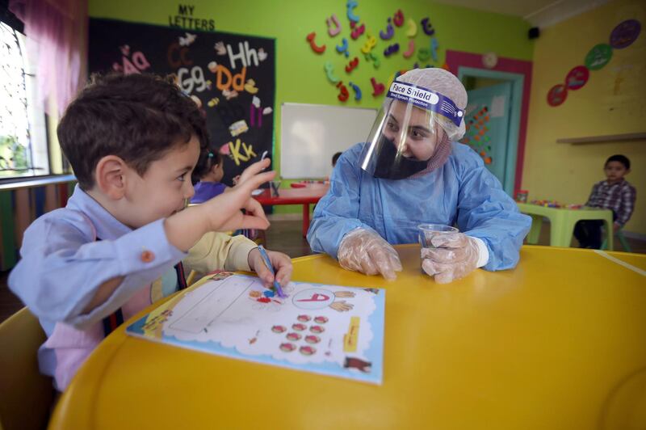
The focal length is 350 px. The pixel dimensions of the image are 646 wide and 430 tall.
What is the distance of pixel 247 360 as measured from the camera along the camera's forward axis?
16.6 inches

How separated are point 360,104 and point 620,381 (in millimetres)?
4452

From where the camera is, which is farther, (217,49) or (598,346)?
(217,49)

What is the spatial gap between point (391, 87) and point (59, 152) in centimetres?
380

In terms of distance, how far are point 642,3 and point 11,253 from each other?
640cm

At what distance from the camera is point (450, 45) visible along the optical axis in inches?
187

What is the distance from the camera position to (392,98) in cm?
100

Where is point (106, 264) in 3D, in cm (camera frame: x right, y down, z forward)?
(-26, 6, 42)

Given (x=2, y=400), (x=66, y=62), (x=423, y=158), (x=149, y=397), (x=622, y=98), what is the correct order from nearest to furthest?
(x=149, y=397)
(x=2, y=400)
(x=423, y=158)
(x=66, y=62)
(x=622, y=98)

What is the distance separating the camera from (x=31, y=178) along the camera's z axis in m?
3.02

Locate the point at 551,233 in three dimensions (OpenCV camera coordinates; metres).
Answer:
(1.83, 0.15, 2.76)

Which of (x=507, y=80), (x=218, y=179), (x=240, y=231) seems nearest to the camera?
(x=240, y=231)

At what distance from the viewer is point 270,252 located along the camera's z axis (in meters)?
0.75

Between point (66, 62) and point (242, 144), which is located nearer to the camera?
point (66, 62)

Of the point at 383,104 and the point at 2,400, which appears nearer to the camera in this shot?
the point at 2,400

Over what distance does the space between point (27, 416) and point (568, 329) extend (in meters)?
0.82

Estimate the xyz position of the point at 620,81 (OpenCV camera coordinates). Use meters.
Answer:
(3.43, -1.54, 3.98)

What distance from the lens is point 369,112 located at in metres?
4.59

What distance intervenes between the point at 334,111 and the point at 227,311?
4.21m

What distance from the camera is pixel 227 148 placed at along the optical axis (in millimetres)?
4152

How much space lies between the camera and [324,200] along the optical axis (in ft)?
3.72

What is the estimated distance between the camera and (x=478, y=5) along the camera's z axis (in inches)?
183

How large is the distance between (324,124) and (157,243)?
4.20m
